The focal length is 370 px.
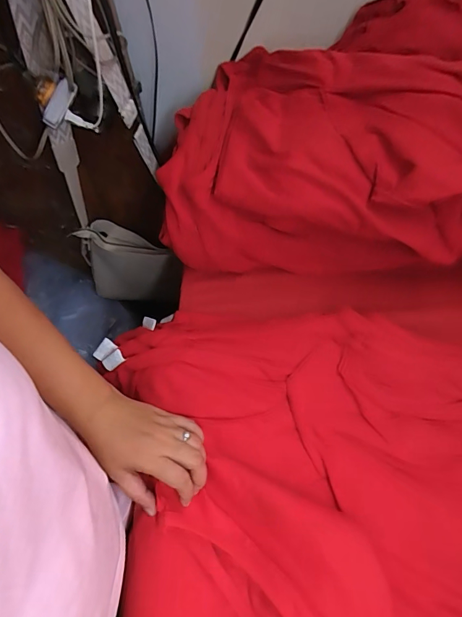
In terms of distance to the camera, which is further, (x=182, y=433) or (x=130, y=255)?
(x=130, y=255)

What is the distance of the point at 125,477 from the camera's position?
41.3 cm

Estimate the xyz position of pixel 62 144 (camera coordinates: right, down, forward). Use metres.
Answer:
(-0.293, -0.284, 0.675)

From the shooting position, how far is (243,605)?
37.4 cm

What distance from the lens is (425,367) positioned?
0.47m

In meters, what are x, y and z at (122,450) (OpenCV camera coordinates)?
(-0.117, 0.155, 0.401)

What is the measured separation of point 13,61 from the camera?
555 mm

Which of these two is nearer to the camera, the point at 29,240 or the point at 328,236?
the point at 328,236

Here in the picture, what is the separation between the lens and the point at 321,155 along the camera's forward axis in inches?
20.12

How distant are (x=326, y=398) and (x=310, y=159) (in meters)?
0.32

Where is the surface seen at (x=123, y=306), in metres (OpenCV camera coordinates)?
(-0.295, -0.004, 1.037)

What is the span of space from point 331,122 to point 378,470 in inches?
18.52

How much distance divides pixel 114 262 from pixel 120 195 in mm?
154

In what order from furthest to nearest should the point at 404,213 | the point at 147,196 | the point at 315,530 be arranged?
the point at 147,196 → the point at 404,213 → the point at 315,530

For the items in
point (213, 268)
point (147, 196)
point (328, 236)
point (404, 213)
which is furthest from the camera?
point (147, 196)

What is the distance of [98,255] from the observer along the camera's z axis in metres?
0.85

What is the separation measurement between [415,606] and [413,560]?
1.58 inches

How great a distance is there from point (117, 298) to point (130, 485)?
2.197ft

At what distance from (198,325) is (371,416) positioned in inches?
10.83

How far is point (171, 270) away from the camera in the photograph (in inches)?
35.32

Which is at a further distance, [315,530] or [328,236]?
[328,236]

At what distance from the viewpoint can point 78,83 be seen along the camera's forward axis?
58.4cm

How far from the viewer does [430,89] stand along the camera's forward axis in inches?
19.53
